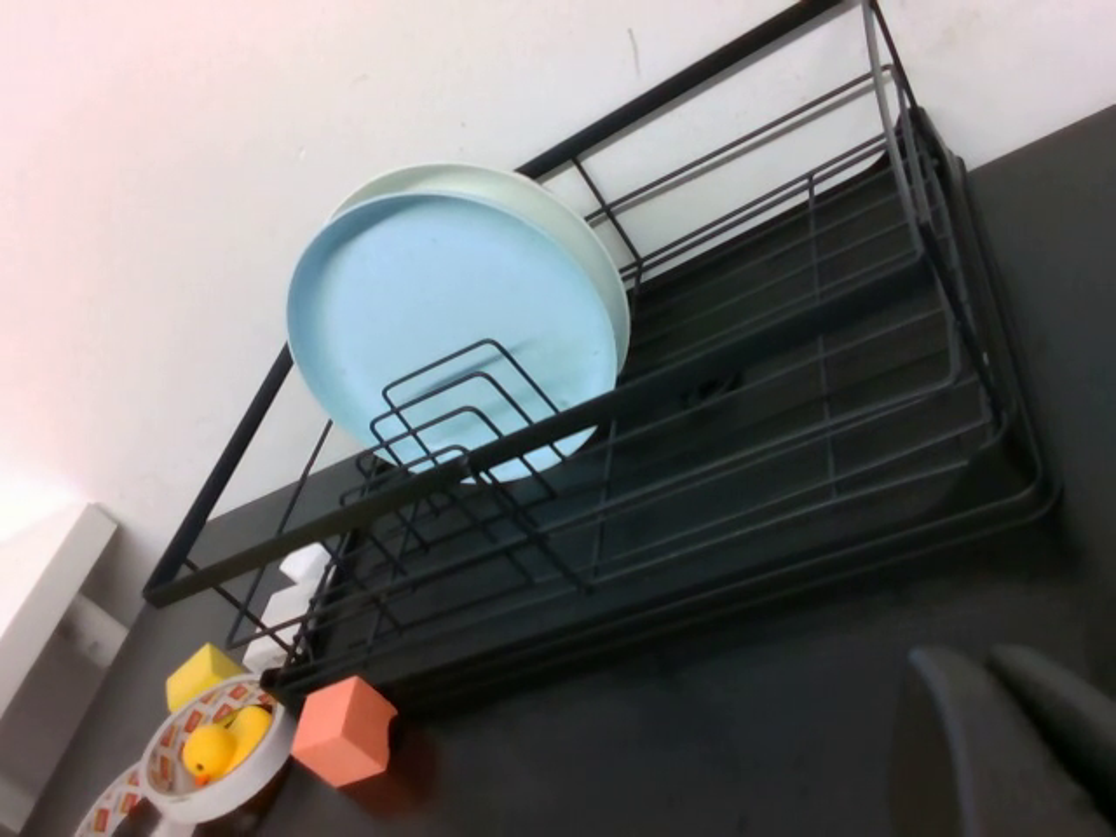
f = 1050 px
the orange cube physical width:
4.8 centimeters
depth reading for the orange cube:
54.5 centimeters
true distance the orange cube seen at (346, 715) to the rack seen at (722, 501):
22.1 centimeters
